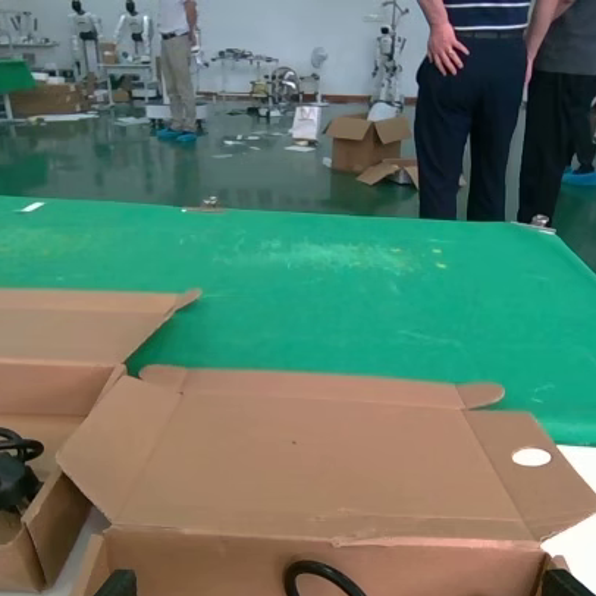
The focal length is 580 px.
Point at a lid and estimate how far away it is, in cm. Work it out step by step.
Pixel: (209, 451)
Edges: (67, 444), (575, 473)
Apparent size = sqrt((575 - 67)^2 + (473 - 444)^2) = 509 px
Actual size ≈ 31.6 cm
Depth = focal length * actual size / apparent size = 580 * 31.6 / 509 = 36.0 cm
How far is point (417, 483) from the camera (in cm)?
35.9
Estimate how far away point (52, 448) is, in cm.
43.8
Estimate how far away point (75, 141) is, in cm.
514.2
